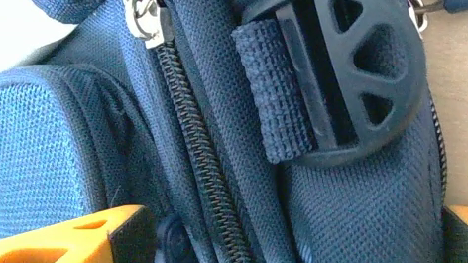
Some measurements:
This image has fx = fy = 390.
Question: To drag the small buckle at pixel column 362, row 100 toward the middle of the image, which side of it do you hold, right or left?
Answer: Left.

Question: Camera's view: is rightward or leftward the way to push the strap at pixel column 287, row 130 so it ends up touching the small buckle at pixel column 362, row 100?
Answer: Rightward.

